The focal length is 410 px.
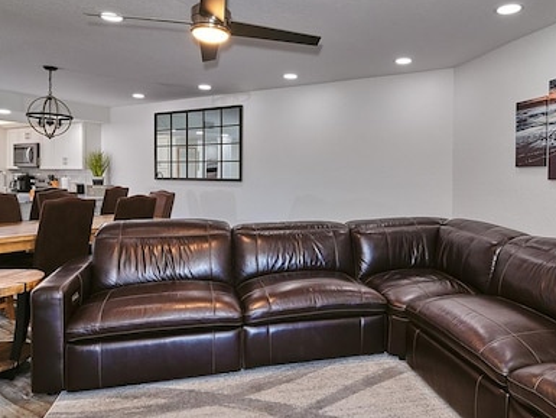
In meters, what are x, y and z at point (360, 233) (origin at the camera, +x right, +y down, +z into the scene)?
(0.73, 0.21, 3.56)

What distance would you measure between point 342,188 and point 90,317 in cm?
356

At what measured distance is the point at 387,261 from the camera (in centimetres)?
349

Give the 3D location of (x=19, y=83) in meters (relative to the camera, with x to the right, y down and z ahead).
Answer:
(-3.42, -1.70, 5.92)

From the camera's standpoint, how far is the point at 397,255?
138 inches

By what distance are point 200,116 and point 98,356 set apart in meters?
4.81

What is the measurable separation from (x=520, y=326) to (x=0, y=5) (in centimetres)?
409

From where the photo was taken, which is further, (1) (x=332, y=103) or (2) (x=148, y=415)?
(1) (x=332, y=103)

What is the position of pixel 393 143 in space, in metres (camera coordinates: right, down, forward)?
(1.45, -0.81, 5.00)

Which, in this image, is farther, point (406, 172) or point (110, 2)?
point (406, 172)

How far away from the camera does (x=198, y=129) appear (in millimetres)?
6846

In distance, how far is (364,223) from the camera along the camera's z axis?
364cm

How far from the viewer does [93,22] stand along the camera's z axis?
3548 millimetres

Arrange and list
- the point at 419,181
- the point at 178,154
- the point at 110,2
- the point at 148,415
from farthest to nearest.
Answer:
the point at 178,154, the point at 419,181, the point at 110,2, the point at 148,415

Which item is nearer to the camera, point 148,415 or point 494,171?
point 148,415

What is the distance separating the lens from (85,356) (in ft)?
8.52

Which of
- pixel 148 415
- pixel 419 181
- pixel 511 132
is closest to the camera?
pixel 148 415

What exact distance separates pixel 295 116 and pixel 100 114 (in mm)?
3894

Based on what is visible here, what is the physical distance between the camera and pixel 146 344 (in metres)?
2.66

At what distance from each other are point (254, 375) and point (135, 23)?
2.93m

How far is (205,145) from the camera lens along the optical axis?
6.78 metres

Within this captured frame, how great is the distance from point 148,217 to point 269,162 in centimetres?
196

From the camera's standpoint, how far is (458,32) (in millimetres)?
3432
